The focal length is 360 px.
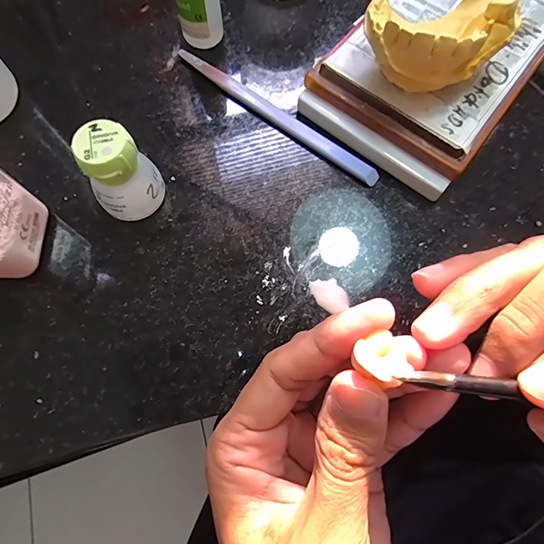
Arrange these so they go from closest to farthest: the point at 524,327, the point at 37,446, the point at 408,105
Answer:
the point at 524,327 < the point at 37,446 < the point at 408,105

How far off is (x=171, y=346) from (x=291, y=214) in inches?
3.53

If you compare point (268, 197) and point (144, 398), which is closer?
point (144, 398)

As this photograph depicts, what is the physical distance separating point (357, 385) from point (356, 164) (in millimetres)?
132

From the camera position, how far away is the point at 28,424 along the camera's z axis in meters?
0.16

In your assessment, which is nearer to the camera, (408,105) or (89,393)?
(89,393)

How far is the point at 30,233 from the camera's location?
0.562ft

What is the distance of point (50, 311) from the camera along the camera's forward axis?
174mm

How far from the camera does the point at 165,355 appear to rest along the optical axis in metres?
0.17

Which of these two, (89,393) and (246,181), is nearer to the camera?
(89,393)

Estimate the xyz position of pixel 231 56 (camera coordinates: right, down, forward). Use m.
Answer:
(-0.025, -0.133, 0.224)

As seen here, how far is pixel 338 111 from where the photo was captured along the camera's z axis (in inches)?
7.78

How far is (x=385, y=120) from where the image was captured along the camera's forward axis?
18.8 cm

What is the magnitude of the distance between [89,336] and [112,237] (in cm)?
5.1

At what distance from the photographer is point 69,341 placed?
170 millimetres

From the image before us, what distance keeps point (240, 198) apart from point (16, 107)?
14.3cm

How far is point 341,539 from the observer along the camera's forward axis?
103 mm

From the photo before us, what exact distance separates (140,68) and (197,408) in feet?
0.65

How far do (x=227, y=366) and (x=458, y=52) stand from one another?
0.17m

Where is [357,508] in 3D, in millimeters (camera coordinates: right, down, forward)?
(25, 69, 106)

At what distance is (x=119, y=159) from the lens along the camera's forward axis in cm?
15.3

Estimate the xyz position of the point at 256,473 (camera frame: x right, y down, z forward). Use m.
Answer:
(-0.005, 0.071, 0.127)

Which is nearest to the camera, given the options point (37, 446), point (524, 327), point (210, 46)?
point (524, 327)
